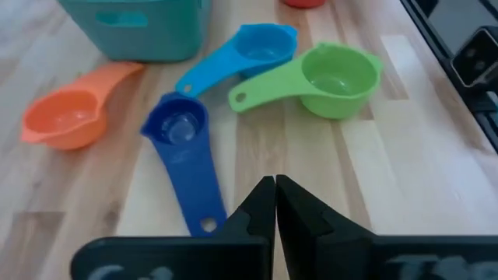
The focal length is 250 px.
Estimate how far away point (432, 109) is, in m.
0.250
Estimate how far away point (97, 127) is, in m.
0.220
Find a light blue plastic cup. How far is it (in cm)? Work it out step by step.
Position in the image: (258, 50)
Edge pixels: (185, 74), (296, 32)
Size in the image = √((296 − 185)² + (74 − 32)²) = 119 px
Real size ≈ 12.2 cm
Distance from the camera = focal length × real size / size in the image = 250 × 12.2 / 119 = 25.6 cm
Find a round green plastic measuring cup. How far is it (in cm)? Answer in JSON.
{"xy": [331, 76], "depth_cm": 25.9}
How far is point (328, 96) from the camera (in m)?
0.210
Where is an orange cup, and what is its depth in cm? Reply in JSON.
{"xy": [64, 119], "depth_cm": 23.1}
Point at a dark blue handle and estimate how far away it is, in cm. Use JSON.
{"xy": [185, 155], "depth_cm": 19.9}
